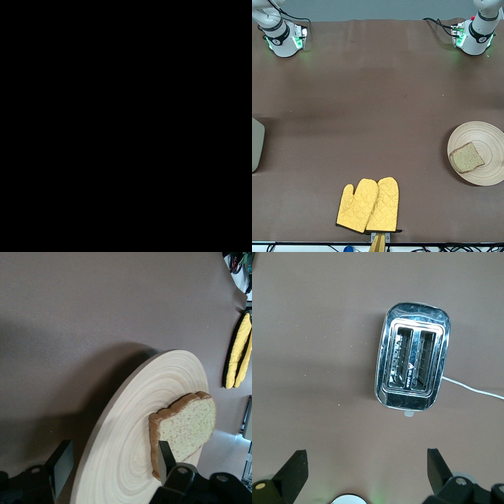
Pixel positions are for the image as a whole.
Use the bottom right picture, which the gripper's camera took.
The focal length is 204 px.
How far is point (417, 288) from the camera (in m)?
0.60
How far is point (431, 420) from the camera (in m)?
0.67
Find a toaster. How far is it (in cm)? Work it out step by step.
Position in the image: (412, 363)
Opposite edges: (404, 409), (420, 303)
Span in pixels = sqrt((420 - 404)^2 + (409 - 303)^2) = 107 px
Real span ≈ 24.2 cm
Depth = focal length * real span / span in pixels = 204 * 24.2 / 107 = 46.1 cm
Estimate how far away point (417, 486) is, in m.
0.72
